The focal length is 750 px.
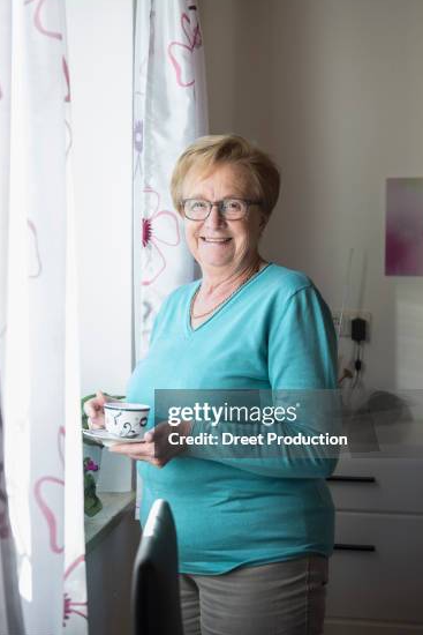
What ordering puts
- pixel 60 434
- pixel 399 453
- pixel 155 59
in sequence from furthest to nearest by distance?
pixel 399 453
pixel 155 59
pixel 60 434

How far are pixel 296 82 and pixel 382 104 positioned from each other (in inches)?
10.8

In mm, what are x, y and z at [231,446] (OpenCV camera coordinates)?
(27, 177, 1027)

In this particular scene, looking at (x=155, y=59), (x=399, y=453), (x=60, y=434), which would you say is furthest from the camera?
(x=399, y=453)

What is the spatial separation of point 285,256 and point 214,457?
4.51 feet

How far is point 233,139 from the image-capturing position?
119 cm

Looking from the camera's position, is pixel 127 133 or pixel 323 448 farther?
pixel 127 133

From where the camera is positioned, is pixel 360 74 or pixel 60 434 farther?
pixel 360 74

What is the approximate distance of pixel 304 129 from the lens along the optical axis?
233 cm

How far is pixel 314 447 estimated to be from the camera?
101cm

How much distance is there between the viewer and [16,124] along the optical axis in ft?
3.13

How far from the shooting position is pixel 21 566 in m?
0.92

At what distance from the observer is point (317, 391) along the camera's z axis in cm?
101

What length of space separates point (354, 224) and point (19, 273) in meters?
1.56

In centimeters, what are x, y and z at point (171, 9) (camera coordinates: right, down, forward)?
(-9, -69, 165)

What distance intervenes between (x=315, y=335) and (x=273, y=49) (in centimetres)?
157

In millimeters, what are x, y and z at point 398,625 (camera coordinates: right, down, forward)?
(501, 824, 2015)

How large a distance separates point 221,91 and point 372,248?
68cm

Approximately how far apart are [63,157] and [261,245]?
1.44 meters

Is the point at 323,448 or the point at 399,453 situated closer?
the point at 323,448

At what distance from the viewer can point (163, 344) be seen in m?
1.20

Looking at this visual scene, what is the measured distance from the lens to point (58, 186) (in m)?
0.97

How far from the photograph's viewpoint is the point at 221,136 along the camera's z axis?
1196mm
